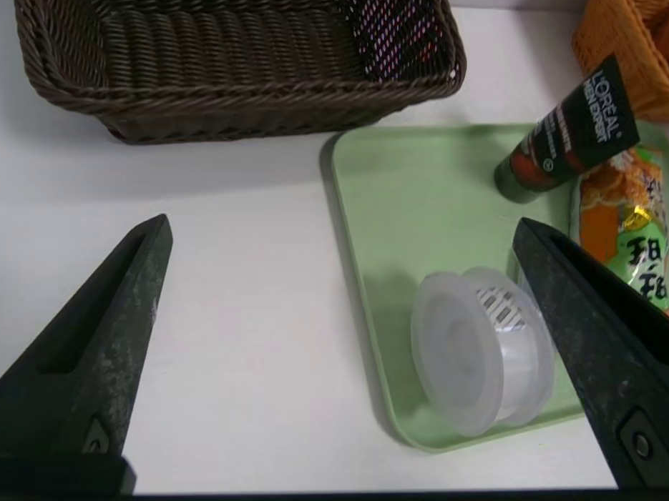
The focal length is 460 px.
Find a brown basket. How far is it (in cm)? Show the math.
Pixel: (238, 101)
Opposite edges: (24, 65), (466, 65)
Apparent size = 466 - 24 = 442 px
Actual size: about 29.3 cm
Distance from the camera = focal length * actual size / apparent size = 460 * 29.3 / 442 = 30.5 cm
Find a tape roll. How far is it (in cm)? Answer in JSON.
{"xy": [481, 347], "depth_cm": 27.1}
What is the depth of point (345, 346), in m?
0.35
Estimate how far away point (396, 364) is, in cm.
35.0
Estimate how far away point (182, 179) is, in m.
0.37
